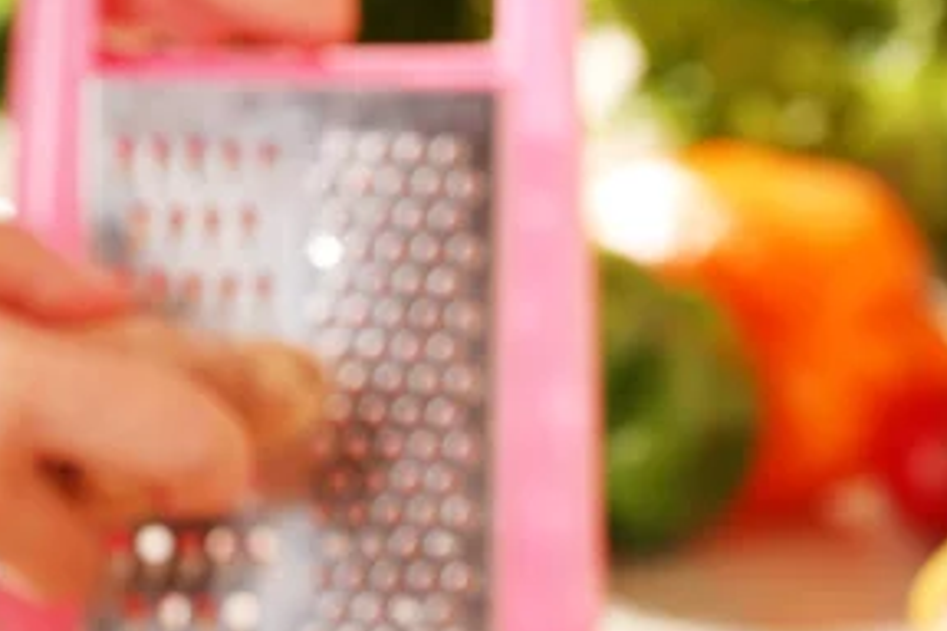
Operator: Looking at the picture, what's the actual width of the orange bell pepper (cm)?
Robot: 8 cm
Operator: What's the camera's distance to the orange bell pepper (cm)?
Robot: 136 cm
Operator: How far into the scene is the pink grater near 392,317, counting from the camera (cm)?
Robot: 106 cm
